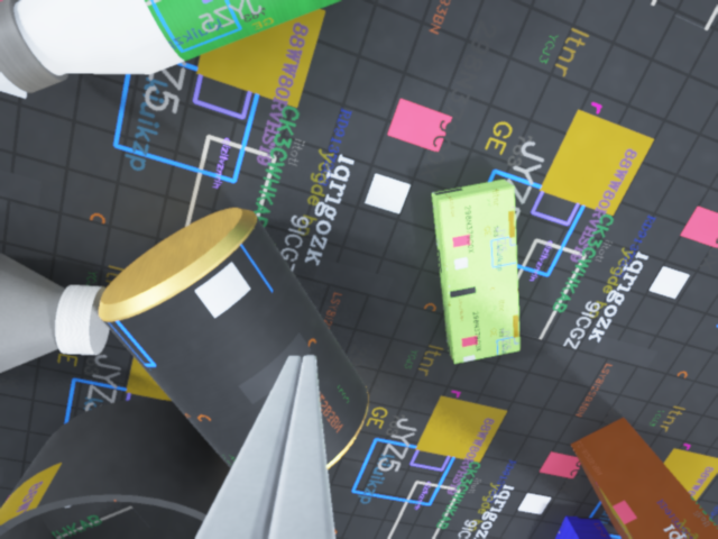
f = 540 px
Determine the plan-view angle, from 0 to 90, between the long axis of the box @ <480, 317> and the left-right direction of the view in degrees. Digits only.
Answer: 81
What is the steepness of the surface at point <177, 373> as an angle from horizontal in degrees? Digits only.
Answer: 21
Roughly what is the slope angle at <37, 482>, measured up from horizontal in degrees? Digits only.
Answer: 88
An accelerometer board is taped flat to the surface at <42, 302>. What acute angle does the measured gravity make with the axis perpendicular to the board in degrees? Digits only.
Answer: 60
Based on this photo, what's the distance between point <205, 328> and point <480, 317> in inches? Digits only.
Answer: 5.7
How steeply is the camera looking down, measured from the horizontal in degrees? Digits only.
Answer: 65
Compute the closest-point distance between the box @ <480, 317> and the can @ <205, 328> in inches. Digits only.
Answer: 2.0
